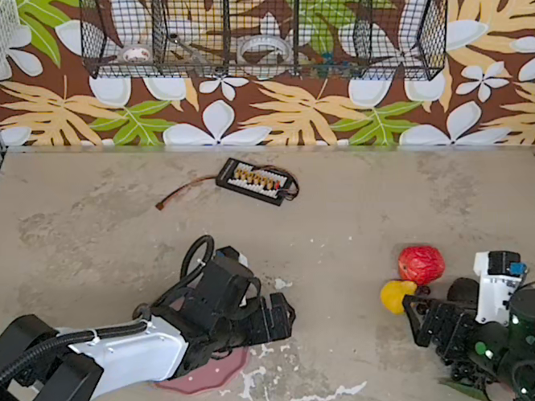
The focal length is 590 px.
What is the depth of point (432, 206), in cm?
113.3
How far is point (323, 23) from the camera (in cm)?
101.1
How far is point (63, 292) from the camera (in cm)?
101.9
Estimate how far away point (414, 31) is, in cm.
100.8
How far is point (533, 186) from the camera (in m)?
1.186
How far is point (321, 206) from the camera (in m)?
1.143
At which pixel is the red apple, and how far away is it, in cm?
(424, 264), 98.1 cm
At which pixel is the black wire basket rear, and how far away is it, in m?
(158, 12), 0.972 m
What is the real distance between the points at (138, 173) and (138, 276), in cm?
24.6
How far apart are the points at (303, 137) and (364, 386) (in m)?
0.545
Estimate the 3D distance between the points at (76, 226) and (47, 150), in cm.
24.8
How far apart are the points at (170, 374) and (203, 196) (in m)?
0.523
